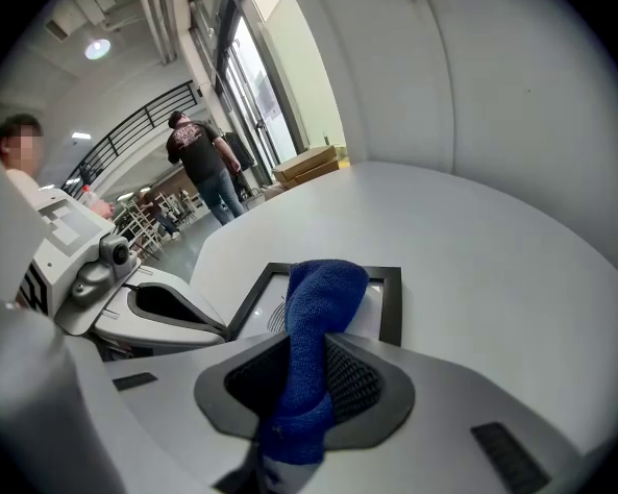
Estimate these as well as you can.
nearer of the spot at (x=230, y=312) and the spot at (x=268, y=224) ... spot at (x=230, y=312)
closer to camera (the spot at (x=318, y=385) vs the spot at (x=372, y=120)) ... spot at (x=318, y=385)
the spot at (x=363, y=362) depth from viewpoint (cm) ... 6
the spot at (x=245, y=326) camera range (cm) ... 14
